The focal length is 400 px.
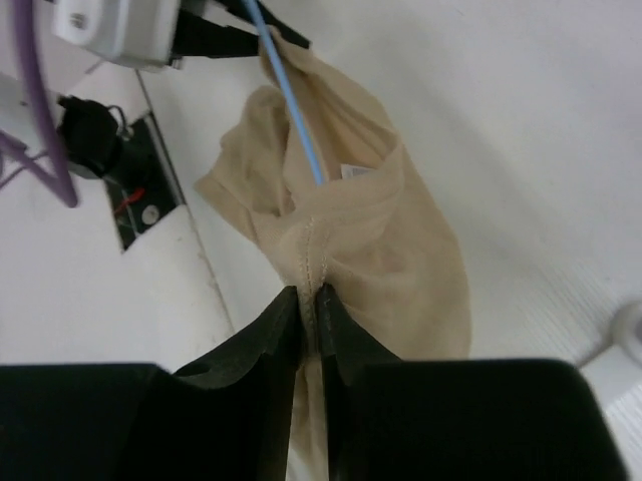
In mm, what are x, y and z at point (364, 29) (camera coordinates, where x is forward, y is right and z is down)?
(510, 54, -277)

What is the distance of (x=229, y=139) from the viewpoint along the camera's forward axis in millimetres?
522

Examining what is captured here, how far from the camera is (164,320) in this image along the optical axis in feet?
1.688

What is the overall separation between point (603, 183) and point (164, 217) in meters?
0.524

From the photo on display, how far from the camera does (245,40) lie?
26.0cm

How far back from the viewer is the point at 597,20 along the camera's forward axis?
0.395 m

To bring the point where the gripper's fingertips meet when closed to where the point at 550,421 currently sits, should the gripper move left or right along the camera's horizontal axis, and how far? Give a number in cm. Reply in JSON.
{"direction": "right", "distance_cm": 2.3}

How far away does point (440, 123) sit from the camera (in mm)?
434

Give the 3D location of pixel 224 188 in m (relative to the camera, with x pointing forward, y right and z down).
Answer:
(0.519, -0.129, -0.071)

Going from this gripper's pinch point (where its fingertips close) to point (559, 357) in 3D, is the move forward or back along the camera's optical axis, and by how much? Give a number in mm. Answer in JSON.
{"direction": "forward", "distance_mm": 185}

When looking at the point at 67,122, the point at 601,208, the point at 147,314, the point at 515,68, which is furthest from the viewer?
the point at 147,314

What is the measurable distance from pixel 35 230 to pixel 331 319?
0.777 metres

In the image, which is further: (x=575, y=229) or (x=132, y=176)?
(x=132, y=176)

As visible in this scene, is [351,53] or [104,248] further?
[104,248]

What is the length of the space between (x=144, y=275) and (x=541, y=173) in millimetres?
503

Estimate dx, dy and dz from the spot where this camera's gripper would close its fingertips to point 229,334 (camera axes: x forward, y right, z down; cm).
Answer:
(31.7, -10.5, 8.8)

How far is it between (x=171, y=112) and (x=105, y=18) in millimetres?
506

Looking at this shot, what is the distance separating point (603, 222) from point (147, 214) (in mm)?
555

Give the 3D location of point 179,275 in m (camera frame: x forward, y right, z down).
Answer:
(0.525, -0.191, 0.042)

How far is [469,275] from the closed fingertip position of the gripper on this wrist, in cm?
27.3

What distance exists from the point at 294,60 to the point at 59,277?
56.9 cm

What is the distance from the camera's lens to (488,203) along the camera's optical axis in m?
0.391

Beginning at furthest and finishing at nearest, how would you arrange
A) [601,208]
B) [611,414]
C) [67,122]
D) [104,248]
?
[104,248] → [67,122] → [601,208] → [611,414]

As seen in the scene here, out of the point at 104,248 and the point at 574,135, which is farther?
the point at 104,248

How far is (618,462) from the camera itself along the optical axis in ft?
0.094

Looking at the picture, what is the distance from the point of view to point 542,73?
40.3 cm

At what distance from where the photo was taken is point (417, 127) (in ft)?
1.455
